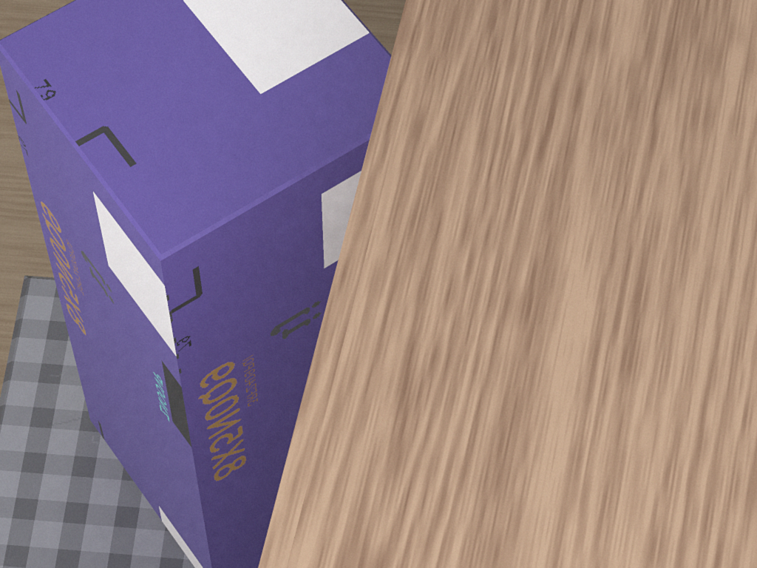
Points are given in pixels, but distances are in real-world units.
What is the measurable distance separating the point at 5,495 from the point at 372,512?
1.102 ft

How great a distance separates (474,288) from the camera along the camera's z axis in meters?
0.33

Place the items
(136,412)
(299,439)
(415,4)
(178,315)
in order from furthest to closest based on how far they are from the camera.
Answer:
1. (136,412)
2. (178,315)
3. (415,4)
4. (299,439)

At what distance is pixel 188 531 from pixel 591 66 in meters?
0.28

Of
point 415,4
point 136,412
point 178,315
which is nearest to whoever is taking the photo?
point 415,4

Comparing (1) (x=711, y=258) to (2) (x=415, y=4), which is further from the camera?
(2) (x=415, y=4)

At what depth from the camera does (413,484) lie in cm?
31.1

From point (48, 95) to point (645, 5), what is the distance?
6.37 inches

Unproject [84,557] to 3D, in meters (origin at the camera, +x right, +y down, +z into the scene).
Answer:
(-0.086, 0.079, 0.615)

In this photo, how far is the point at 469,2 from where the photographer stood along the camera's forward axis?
0.36 metres

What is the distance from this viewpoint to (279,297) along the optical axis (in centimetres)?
49.2

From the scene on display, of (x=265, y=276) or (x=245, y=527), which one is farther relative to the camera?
(x=245, y=527)

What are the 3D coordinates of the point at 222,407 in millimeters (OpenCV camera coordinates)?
(-38, 30, 517)

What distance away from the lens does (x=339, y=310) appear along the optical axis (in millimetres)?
326

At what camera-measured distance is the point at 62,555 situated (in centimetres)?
61.6

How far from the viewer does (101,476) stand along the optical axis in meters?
0.63

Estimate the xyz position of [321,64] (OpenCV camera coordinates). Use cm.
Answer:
(-1.3, -4.9, 47.2)

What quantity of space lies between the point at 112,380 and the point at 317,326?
80mm

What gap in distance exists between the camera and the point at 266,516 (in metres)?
0.58

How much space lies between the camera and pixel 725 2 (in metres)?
0.36

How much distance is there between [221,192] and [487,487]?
0.523ft
